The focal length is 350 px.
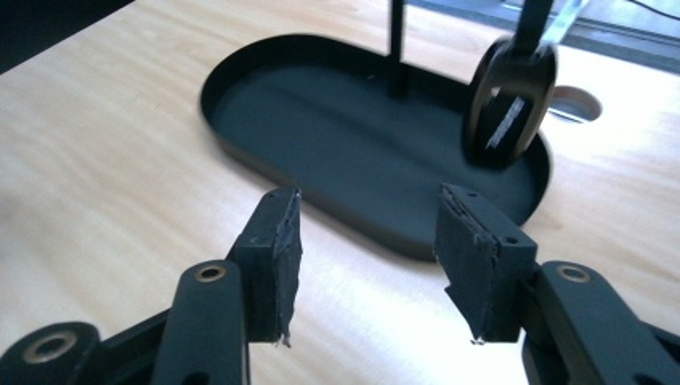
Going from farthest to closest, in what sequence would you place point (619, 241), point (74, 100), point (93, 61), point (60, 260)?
1. point (93, 61)
2. point (74, 100)
3. point (60, 260)
4. point (619, 241)

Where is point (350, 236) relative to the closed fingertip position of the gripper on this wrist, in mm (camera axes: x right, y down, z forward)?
(-1, 25, 139)

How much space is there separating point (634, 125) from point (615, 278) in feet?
0.490

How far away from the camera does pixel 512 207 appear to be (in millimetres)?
253

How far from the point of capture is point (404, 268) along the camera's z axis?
235 mm

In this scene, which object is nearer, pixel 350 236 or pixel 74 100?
pixel 350 236

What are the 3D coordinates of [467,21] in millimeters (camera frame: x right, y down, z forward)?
(146, -195, 396)

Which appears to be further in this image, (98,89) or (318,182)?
(98,89)

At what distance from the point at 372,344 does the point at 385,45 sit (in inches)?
12.07

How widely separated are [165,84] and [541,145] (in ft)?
1.170

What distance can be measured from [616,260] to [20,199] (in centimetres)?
45.8

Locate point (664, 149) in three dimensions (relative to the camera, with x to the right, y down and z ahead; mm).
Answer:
(259, -34, 276)

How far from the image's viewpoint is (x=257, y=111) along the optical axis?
331 mm

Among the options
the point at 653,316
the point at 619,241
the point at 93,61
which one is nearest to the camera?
the point at 653,316

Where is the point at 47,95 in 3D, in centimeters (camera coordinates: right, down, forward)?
(-31.1, -10.3, 36.8)

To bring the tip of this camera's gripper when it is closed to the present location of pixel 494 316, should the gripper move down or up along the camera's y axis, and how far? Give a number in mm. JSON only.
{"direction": "down", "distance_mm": 20}

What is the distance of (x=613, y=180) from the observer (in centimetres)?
26.3

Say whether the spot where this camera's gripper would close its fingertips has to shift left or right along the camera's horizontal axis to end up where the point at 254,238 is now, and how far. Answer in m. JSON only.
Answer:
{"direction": "left", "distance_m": 0.027}

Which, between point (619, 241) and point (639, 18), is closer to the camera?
point (619, 241)

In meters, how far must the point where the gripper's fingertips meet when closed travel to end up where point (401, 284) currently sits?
0.133

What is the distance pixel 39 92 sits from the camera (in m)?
0.373

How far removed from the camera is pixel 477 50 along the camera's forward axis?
0.365 m

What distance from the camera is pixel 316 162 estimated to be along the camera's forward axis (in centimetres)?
29.0

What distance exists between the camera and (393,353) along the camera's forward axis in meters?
0.207

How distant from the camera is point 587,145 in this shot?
0.283 metres
